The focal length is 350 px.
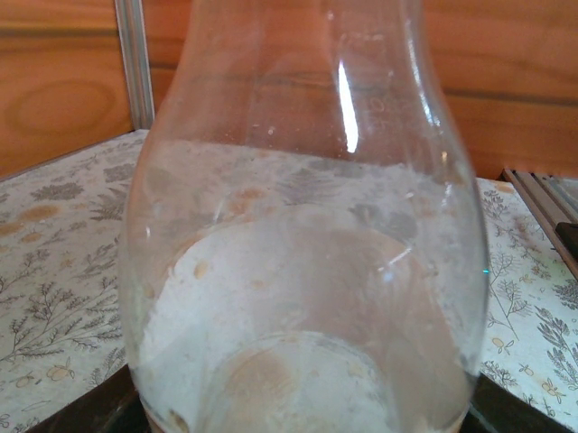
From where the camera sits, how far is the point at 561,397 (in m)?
0.234

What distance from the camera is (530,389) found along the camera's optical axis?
0.237 metres

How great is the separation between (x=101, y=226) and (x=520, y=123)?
0.648 meters

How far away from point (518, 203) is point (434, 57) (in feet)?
0.877

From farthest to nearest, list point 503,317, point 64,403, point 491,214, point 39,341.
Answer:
point 491,214 > point 503,317 > point 39,341 > point 64,403

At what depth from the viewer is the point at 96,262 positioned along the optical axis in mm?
334

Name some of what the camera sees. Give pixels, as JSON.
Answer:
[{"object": "clear bottle", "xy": [307, 271]}]

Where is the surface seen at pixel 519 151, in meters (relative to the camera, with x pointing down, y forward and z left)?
(-0.112, 0.603, -0.398)

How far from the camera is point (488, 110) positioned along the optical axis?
58.6cm

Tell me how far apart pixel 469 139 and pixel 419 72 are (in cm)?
15.4

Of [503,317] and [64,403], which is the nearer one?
[64,403]

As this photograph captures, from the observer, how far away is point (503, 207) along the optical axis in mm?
491

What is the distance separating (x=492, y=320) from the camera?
0.293 meters

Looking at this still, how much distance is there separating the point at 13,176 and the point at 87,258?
0.887ft

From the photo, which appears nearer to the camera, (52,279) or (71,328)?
(71,328)

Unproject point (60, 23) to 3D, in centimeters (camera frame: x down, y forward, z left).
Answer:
(-31.5, 56.9, 37.5)

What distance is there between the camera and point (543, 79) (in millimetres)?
548

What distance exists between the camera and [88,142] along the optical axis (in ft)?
2.207
